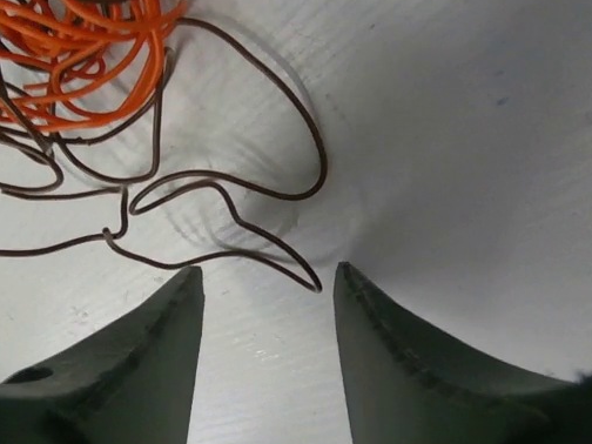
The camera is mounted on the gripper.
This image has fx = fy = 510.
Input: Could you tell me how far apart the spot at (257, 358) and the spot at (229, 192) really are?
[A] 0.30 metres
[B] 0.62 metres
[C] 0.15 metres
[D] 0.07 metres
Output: D
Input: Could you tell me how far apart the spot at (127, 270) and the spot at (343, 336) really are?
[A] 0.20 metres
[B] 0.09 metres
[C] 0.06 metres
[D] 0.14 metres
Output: B
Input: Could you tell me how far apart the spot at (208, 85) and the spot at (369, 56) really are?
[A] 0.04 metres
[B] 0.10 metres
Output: A
